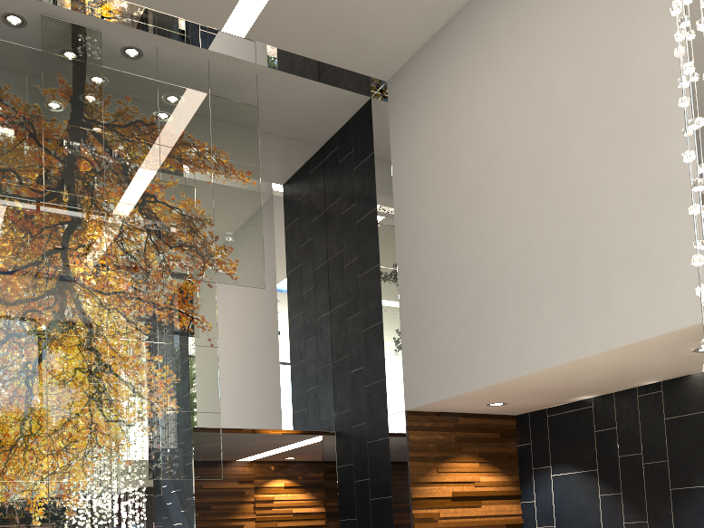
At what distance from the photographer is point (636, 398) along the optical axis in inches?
248

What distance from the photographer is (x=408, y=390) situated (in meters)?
6.98

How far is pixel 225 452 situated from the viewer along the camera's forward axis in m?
9.47

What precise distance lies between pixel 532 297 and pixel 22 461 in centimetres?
394

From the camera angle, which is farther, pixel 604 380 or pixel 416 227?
pixel 416 227

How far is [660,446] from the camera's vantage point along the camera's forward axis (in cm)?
598

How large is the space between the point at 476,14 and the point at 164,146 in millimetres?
2767

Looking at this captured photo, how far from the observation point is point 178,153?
7.21 meters

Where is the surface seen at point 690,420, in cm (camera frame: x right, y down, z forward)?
(261, 116, 579)

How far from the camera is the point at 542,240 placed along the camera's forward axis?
5730mm

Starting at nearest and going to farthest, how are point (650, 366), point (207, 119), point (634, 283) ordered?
point (634, 283)
point (650, 366)
point (207, 119)

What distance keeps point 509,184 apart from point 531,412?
7.80ft

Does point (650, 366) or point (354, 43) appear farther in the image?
point (354, 43)

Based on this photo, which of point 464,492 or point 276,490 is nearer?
point 464,492

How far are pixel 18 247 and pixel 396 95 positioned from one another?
3612 mm

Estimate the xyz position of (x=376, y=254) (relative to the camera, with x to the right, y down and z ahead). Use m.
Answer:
(0.24, -0.08, 7.80)

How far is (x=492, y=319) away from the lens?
6081mm

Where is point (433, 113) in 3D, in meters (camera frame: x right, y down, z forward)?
(0.71, -1.25, 7.23)

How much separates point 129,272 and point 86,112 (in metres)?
1.31

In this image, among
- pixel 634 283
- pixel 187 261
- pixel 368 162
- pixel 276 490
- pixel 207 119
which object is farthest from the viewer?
pixel 276 490

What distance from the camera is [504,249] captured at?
6.09m

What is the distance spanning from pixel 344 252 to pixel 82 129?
2.73 metres

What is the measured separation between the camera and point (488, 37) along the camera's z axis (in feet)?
21.9
